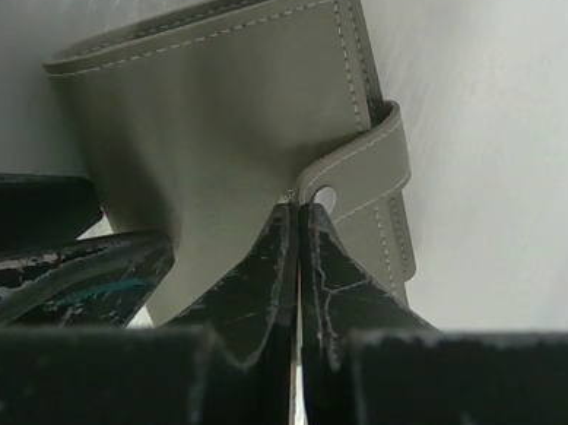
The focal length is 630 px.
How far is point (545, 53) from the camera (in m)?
0.20
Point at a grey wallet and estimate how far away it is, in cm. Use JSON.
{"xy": [232, 113], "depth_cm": 15.3}
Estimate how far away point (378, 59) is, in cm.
18.4
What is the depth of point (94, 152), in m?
0.15
